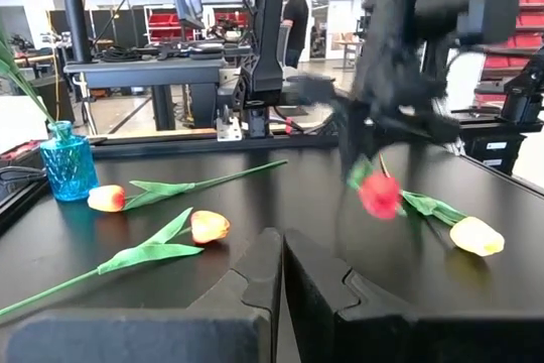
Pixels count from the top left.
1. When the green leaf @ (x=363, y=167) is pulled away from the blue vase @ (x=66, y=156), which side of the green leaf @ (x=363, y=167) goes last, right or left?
left
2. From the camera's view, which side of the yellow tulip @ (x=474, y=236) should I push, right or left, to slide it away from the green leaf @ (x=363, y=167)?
left
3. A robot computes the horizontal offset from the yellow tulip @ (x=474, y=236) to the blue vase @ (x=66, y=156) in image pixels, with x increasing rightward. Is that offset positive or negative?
negative
